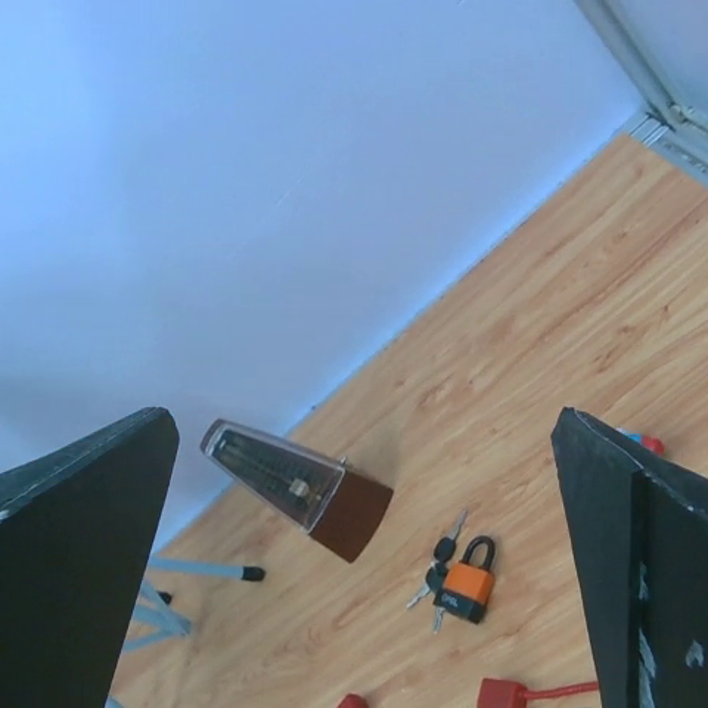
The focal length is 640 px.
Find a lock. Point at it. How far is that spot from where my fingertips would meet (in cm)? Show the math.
Where the fingertips would meet: pixel (354, 427), depth ≈ 14.9 cm
Lock: pixel (462, 598), depth ≈ 52.8 cm
Ahead = object depth − fingertip depth = 52.8 − 14.9 = 37.9 cm
Right of the fingertips ≈ 7.5 cm
Down from the fingertips ≈ 18.9 cm
Straight-line distance = √(ahead² + right² + down²) = √(37.9² + 7.5² + 18.9²) = 43.0 cm
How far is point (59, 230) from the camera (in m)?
0.769
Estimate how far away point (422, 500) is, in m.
0.664
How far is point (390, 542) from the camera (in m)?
0.666
